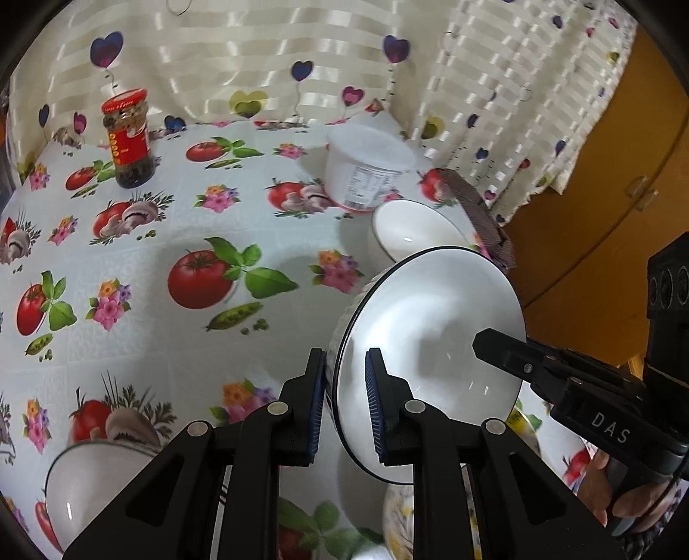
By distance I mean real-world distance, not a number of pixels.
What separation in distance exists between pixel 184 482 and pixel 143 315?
8.29 inches

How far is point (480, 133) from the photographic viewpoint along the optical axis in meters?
0.60

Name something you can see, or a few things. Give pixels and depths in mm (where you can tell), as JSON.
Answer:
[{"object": "tablecloth", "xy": [172, 241], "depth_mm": 242}, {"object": "heart-print curtain", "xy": [267, 56]}]

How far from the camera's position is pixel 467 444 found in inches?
2.42

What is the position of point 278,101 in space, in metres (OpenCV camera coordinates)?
(-0.121, -0.355, 0.399)

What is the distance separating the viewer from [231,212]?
0.29 m

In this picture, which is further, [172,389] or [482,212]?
[482,212]

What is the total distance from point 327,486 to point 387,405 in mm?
149

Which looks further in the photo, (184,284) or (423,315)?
(184,284)

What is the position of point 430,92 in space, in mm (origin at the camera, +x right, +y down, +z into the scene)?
(170, -379, 387)

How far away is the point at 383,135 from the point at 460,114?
0.34 m

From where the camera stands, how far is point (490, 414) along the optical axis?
0.13 meters

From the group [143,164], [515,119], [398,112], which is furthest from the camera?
[515,119]

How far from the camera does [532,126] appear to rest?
50.8 cm

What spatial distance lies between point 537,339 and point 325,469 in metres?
1.03

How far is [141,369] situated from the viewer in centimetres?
16.9

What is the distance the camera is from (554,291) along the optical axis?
29.16 inches

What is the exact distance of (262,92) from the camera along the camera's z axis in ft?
1.20
